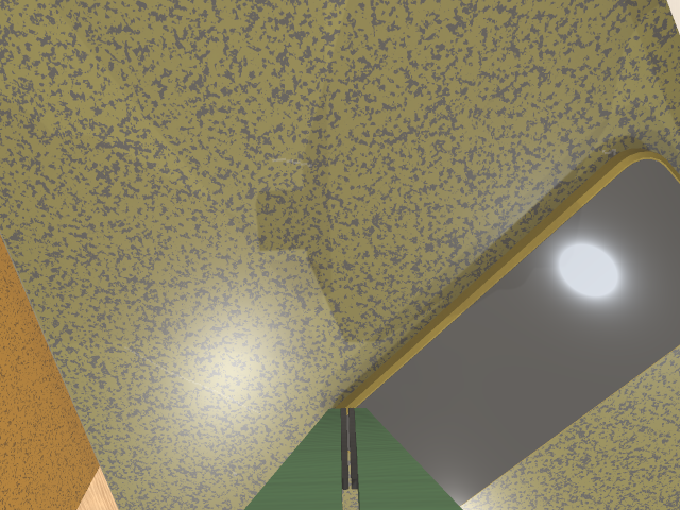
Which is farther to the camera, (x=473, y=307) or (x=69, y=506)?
(x=69, y=506)

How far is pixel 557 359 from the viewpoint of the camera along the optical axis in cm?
17.4

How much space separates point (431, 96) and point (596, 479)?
0.590ft

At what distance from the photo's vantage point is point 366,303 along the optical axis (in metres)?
0.173

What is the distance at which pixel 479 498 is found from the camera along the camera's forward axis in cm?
21.4

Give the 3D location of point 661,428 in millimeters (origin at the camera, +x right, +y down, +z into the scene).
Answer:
(132, 71, 200)

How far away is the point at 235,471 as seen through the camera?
8.02 inches

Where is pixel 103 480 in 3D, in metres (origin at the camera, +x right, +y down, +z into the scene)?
(-0.580, 0.554, 1.194)

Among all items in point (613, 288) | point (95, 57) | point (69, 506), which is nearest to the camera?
point (95, 57)

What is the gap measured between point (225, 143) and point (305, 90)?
0.029 m

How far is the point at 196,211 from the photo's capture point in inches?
6.19

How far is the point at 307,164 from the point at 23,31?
8.6cm

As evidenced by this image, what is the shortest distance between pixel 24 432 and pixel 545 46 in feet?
2.444

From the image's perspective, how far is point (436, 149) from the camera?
0.151 metres

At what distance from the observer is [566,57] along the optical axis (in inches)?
5.55

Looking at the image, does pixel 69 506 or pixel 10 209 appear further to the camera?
pixel 69 506

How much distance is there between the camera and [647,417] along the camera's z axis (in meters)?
0.197
